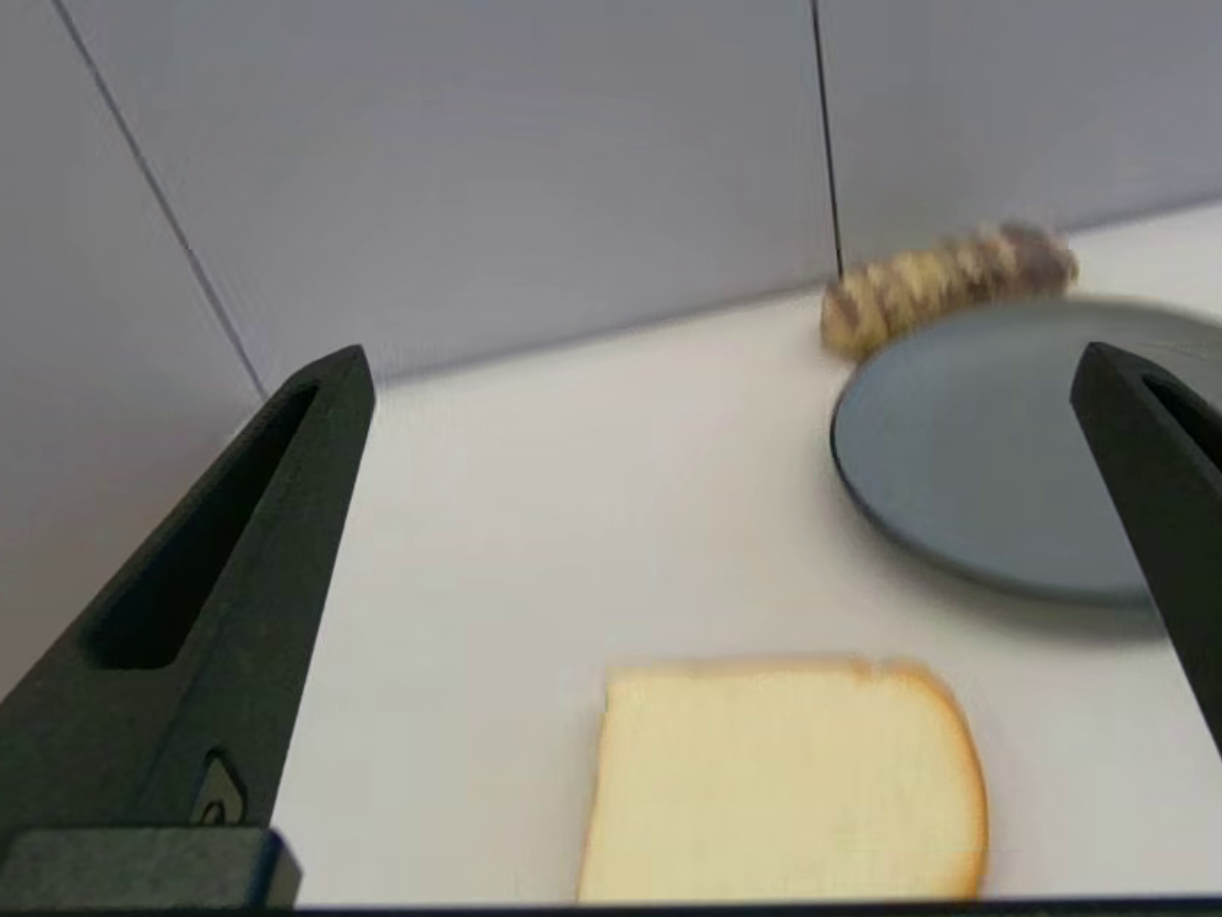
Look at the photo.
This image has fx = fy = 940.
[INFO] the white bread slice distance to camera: 321 millimeters
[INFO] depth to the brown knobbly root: 549 millimeters
